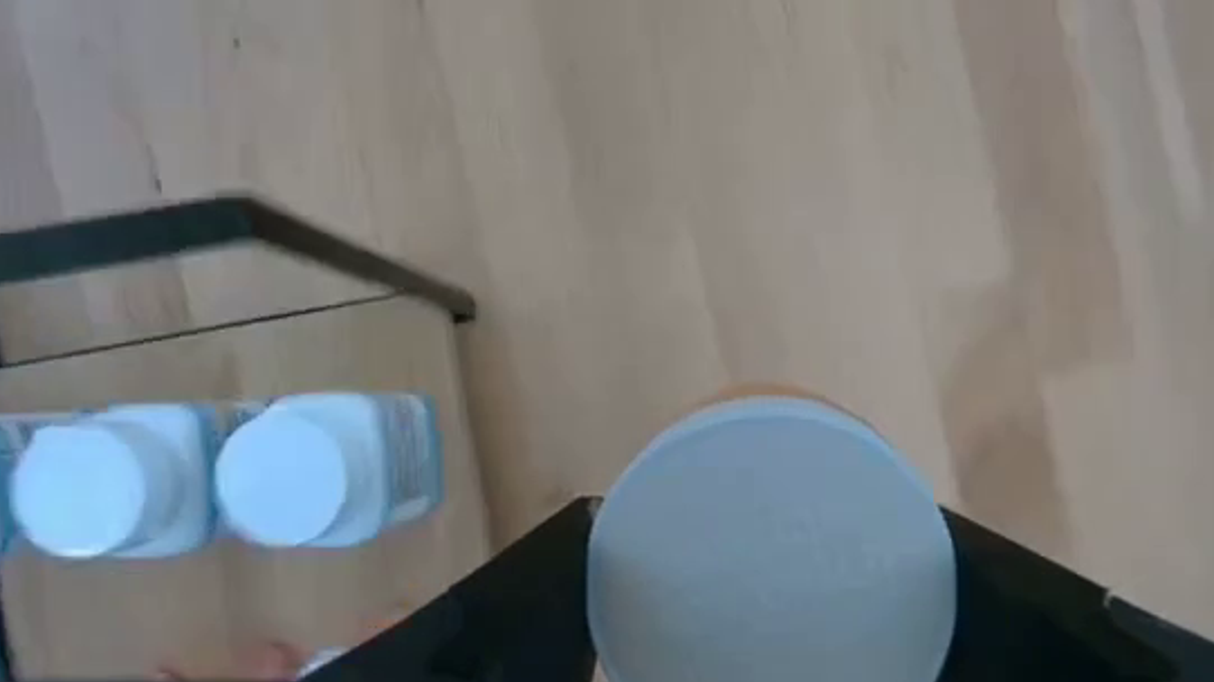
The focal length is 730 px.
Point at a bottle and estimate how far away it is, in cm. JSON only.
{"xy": [330, 467], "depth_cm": 21.2}
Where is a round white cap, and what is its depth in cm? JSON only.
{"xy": [775, 564], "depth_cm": 8.6}
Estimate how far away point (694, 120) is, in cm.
33.6
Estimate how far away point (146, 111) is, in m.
0.336
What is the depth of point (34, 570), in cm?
29.3
